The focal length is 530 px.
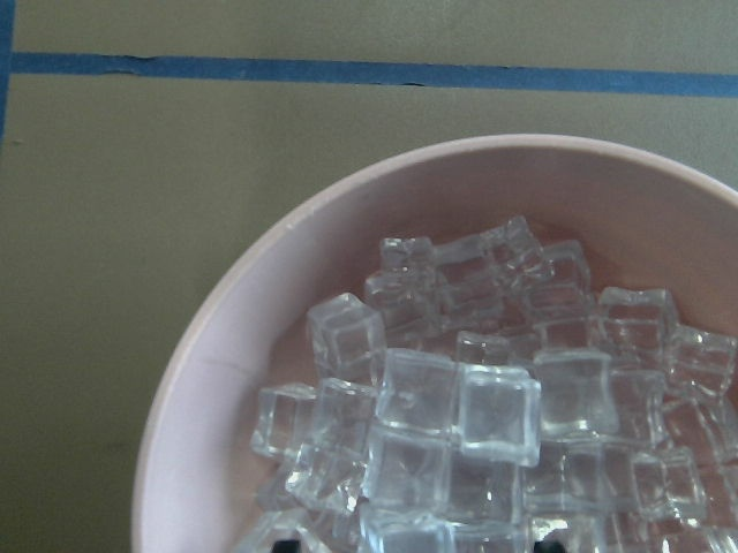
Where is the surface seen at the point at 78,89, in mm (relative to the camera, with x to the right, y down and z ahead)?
(-134, -85, 244)

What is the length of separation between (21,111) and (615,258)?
0.263m

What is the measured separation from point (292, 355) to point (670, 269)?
5.20 inches

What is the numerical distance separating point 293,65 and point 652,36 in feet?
0.525

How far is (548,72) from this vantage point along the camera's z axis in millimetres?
236

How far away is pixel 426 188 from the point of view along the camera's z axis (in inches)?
6.04

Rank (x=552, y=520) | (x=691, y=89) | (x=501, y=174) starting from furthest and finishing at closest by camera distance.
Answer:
1. (x=691, y=89)
2. (x=552, y=520)
3. (x=501, y=174)

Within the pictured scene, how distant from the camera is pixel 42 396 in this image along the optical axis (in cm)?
23.9

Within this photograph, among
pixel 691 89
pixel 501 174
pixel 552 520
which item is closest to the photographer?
pixel 501 174

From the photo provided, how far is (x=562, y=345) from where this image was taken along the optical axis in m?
0.191

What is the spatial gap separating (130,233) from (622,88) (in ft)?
0.748

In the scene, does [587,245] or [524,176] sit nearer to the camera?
[524,176]

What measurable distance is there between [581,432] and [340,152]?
0.149 m

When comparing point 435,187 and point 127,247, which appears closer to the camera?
point 435,187

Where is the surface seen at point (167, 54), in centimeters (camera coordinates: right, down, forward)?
(-9.3, -10.1, 24.3)

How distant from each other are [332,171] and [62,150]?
124 millimetres

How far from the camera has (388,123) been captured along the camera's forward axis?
0.780 ft

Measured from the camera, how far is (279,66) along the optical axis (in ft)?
0.791

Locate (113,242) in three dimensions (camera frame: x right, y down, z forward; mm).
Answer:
(-116, -15, 241)

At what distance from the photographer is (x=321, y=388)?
7.06 inches

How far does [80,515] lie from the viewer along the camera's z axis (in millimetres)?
235

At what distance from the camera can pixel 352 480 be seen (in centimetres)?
17.3

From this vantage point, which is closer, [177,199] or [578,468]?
[578,468]
